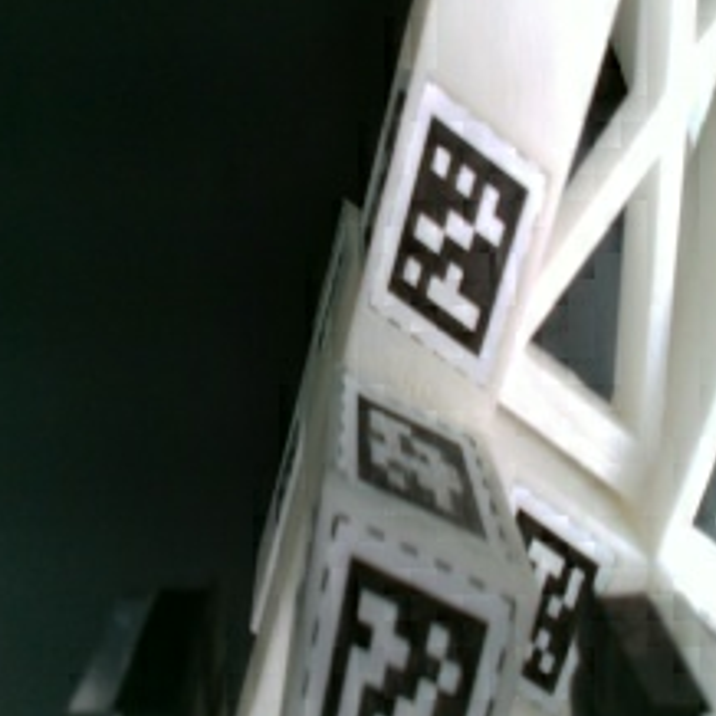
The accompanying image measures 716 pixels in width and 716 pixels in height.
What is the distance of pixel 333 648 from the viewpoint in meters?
0.074

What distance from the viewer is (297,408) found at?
0.204m

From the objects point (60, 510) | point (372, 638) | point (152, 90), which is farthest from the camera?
point (60, 510)

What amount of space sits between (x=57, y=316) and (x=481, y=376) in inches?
6.58

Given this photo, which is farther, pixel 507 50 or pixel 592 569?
pixel 592 569

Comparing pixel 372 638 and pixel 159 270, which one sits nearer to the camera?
pixel 372 638

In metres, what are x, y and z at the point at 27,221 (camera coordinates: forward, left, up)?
(0.191, 0.121, 0.028)

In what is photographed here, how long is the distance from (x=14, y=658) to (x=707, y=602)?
251mm

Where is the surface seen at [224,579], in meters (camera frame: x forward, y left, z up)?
(0.219, 0.056, -0.052)

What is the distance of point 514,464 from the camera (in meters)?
0.109

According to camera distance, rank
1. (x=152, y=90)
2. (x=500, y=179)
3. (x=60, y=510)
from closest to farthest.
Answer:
(x=500, y=179), (x=152, y=90), (x=60, y=510)

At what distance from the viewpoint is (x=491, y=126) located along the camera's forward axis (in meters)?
0.095

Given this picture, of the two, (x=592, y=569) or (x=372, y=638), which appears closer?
(x=372, y=638)

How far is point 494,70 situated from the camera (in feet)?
0.304

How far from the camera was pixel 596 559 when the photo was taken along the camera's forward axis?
11.2cm

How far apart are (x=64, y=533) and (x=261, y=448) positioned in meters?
0.083

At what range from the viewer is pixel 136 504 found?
212 mm

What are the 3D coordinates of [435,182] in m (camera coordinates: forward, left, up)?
(0.097, -0.014, 0.019)

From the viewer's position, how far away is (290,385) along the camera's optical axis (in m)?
0.205

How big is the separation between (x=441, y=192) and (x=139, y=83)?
0.434 feet

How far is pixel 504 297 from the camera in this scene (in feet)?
0.330

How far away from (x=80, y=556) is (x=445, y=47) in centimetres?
19.4
